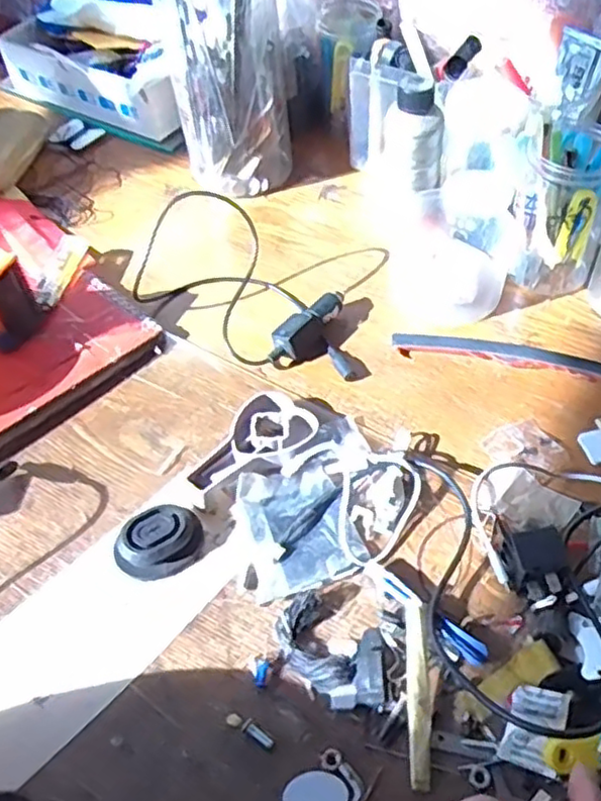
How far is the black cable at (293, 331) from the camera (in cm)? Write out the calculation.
Edge pixels: (147, 241), (367, 373)
Physical span ≈ 20.9 cm
Span in pixels = √((367 − 147)² + (373 − 241)²) = 257 px
Focal length ≈ 690 px
Distance from the camera = focal length × physical span ÷ span in pixels = 690 × 20.9 ÷ 257 = 56.1 cm
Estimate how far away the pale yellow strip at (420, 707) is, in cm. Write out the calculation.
Edge pixels: (415, 600), (423, 791)
Physical span ≈ 10.0 cm
Span in pixels = √((423 − 415)² + (791 − 600)²) = 191 px
Distance from the camera = focal length × physical span ÷ span in pixels = 690 × 10.0 ÷ 191 = 36.1 cm
